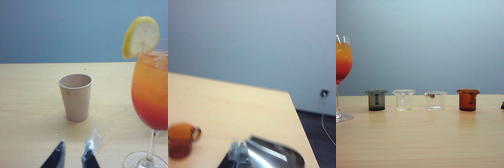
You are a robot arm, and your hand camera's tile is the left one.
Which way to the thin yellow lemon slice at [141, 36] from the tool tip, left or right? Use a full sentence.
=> The lateral correction needed for the thin yellow lemon slice at [141, 36] is to the right.
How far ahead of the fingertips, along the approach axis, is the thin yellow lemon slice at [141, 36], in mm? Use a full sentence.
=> The approach depth from the fingertips to the thin yellow lemon slice at [141, 36] is about 108 mm.
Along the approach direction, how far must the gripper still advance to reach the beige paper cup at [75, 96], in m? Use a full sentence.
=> Measured along the approach axis, the fingertips are short of the beige paper cup at [75, 96] by 0.206 m.
